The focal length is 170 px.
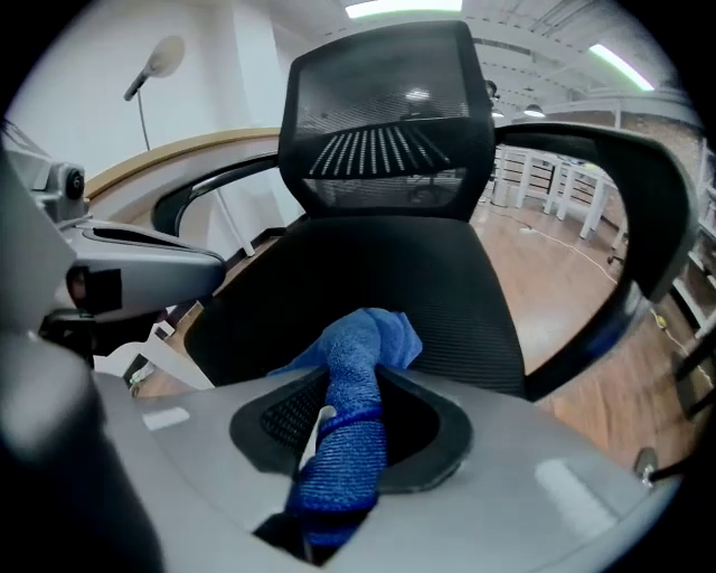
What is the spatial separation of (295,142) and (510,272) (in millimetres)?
1276

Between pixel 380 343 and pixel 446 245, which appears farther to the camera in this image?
pixel 446 245

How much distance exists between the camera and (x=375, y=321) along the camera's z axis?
0.425 feet

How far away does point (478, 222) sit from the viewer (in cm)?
139.4

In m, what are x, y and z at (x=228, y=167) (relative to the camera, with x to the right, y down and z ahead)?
(-0.262, -0.245, 0.263)

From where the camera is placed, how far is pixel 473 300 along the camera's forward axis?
196 mm

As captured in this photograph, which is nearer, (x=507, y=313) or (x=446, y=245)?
(x=507, y=313)

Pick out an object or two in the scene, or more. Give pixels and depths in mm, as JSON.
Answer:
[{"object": "cloth", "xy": [356, 370], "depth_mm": 96}, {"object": "seat", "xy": [448, 292], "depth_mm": 214}]

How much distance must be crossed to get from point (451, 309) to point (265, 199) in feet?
5.77

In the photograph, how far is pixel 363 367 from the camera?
9.8cm

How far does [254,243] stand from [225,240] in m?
0.32

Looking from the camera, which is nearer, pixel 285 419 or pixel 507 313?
pixel 285 419

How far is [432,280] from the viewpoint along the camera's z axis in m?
0.24

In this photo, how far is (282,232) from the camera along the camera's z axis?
1.62m

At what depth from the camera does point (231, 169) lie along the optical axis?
270 millimetres

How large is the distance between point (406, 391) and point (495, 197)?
2.70 meters

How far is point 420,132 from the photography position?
0.26 m

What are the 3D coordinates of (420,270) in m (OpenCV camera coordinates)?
(0.104, -0.022, 0.257)
